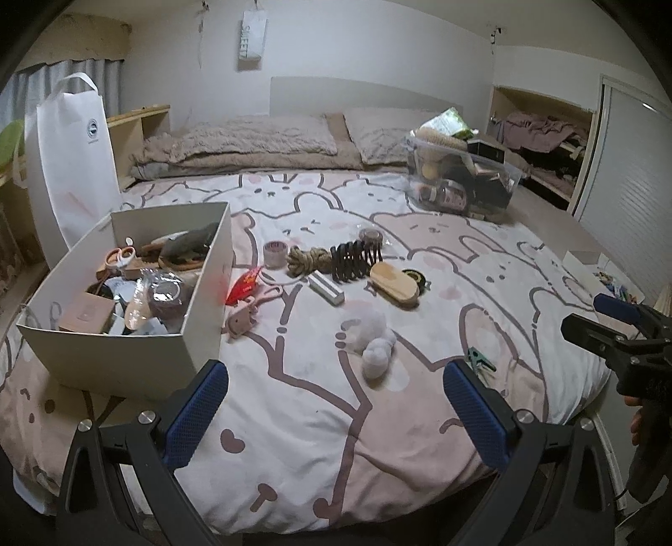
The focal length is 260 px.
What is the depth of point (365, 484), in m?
0.192
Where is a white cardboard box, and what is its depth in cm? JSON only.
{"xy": [131, 366], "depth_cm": 18.0}
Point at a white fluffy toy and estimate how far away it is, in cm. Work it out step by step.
Location: (374, 340)
Opposite edges: (356, 352), (395, 334)
Size in the image = sqrt((395 - 356)^2 + (352 - 334)^2) = 43 px
Real size: about 5.4 cm
Distance from the camera = focal length * real size / size in the image = 260 * 5.4 / 43 = 32.7 cm
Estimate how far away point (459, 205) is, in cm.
68.7
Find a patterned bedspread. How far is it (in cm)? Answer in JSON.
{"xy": [304, 446], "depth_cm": 21.6}
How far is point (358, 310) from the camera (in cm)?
37.7
